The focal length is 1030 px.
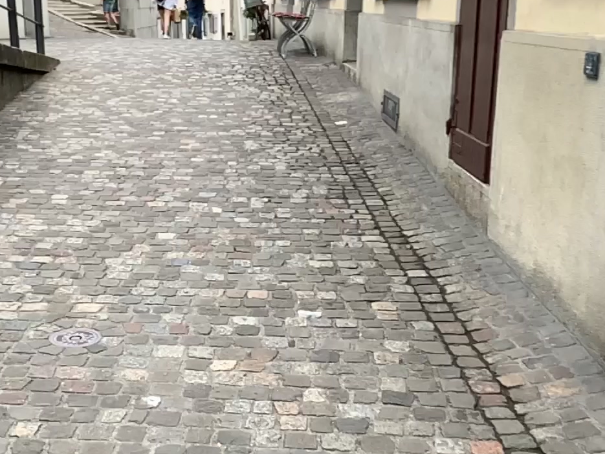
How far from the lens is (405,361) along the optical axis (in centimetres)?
364

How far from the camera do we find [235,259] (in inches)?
186

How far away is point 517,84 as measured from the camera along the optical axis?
449 centimetres

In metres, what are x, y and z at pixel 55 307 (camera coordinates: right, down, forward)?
(-0.97, 0.32, 4.01)

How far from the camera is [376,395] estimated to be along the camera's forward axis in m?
3.36

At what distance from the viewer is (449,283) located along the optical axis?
4436mm

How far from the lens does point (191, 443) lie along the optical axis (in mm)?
2964

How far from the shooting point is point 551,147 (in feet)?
13.1

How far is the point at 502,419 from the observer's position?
3.20 meters

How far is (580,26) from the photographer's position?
12.4 feet
